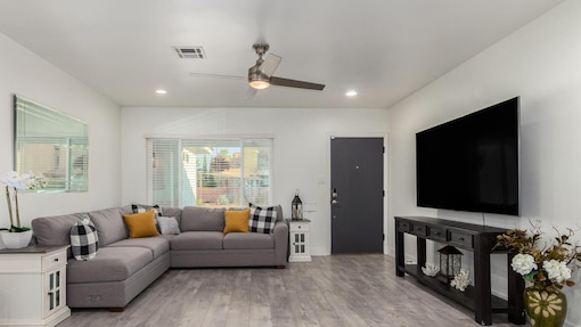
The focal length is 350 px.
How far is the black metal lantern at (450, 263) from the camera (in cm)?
369.5
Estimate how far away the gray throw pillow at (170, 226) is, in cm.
522.3
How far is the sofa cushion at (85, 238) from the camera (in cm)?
331.1
